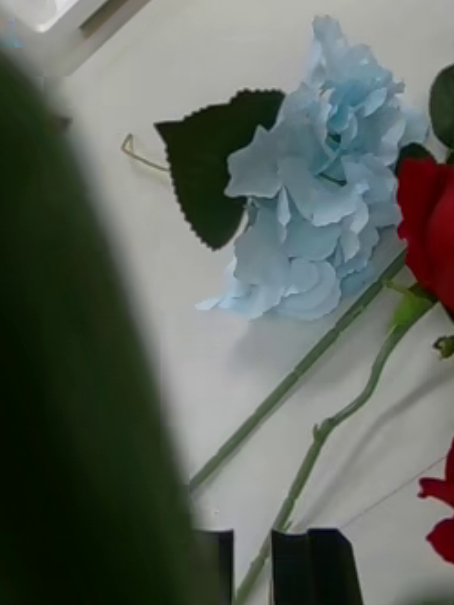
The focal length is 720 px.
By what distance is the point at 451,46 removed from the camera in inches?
15.69

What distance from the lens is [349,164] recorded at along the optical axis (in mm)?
341

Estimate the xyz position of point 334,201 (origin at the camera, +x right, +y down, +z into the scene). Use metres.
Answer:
(0.051, -0.048, 0.337)

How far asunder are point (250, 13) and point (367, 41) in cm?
12.1

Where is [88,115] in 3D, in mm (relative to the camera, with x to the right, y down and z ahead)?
(-120, -162, 608)

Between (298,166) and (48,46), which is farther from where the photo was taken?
(48,46)

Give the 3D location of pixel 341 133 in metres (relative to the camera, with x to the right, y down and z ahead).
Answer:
(0.057, -0.083, 0.344)

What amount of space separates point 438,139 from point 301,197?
0.301ft

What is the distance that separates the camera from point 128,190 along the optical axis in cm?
53.8

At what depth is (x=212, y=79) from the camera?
0.52 meters

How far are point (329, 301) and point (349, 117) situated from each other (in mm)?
97

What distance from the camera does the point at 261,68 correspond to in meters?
0.49

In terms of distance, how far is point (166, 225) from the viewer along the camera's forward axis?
1.636 feet

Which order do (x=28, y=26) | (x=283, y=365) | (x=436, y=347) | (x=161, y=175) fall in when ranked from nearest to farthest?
(x=436, y=347), (x=283, y=365), (x=161, y=175), (x=28, y=26)

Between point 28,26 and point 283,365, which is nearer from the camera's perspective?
point 283,365

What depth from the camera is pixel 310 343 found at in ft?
1.30

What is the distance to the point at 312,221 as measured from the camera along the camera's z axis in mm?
340

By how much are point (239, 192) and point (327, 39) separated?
0.326 ft

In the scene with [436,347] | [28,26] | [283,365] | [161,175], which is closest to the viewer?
[436,347]

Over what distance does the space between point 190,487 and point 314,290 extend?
0.13 metres

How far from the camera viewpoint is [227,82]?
51.1 centimetres

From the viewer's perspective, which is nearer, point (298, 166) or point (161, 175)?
point (298, 166)

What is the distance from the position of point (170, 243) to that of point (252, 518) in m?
0.19
